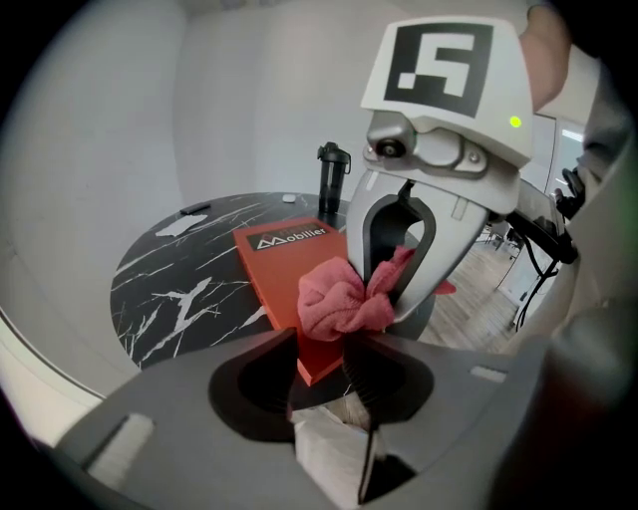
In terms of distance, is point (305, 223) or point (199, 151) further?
point (199, 151)

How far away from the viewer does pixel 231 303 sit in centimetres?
16.0

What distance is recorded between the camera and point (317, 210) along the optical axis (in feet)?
1.536

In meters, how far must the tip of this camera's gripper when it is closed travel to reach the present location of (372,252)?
0.069

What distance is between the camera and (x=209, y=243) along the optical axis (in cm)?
26.1

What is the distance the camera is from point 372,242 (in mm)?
126

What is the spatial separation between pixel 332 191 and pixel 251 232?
25.6 cm

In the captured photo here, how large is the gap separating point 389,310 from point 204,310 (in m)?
0.191

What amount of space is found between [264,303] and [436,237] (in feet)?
0.511

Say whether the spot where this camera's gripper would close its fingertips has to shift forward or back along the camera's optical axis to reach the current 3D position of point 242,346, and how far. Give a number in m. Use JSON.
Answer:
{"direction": "back", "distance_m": 0.058}

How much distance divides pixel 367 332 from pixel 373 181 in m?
0.122

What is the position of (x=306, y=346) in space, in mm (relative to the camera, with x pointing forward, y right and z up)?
(100, -10, -67)

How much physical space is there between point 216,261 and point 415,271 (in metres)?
0.269

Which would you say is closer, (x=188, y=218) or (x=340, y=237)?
(x=340, y=237)

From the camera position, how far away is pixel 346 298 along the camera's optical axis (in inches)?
4.21

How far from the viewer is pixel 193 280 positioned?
0.586 feet

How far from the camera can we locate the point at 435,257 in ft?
0.315

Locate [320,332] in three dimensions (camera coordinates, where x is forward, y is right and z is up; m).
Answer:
(0.105, 0.000, -0.058)

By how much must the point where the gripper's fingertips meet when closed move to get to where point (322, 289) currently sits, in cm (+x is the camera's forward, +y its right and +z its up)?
(1.3, -0.6, 2.5)

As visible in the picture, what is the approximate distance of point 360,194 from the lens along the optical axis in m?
0.127

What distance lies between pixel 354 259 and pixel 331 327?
62mm

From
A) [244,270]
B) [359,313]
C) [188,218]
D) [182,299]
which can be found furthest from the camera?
[188,218]

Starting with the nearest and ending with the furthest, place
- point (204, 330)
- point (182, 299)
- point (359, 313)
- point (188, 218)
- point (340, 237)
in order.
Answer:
1. point (359, 313)
2. point (204, 330)
3. point (182, 299)
4. point (340, 237)
5. point (188, 218)

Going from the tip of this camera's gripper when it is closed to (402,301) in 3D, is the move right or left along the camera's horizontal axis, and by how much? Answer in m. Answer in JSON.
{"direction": "right", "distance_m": 0.058}

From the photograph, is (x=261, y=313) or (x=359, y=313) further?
(x=261, y=313)

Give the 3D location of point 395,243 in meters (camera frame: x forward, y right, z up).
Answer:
(0.137, 0.073, 0.011)

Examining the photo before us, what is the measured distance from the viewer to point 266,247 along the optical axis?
0.206 metres
